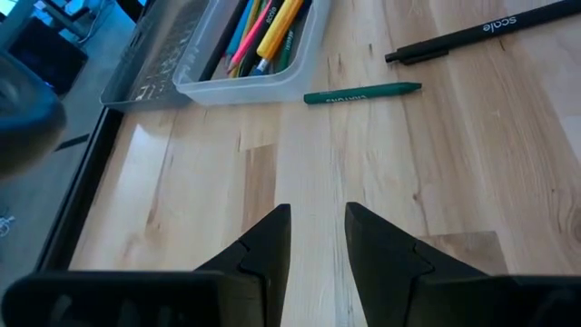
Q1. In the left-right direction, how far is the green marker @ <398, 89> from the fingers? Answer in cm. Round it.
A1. Best guess: 6 cm to the right.

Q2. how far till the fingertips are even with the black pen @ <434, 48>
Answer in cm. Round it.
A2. 13 cm forward.

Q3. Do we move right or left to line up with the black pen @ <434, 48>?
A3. right

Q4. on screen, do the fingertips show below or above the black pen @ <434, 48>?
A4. The fingertips appear below the black pen @ <434, 48> in the picture.

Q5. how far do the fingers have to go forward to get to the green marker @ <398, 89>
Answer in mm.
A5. 119 mm or so.

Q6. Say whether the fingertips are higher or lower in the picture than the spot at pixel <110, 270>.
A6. The fingertips are higher in the picture.

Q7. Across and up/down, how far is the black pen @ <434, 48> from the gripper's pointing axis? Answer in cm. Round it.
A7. Shift 9 cm to the right and 6 cm up.

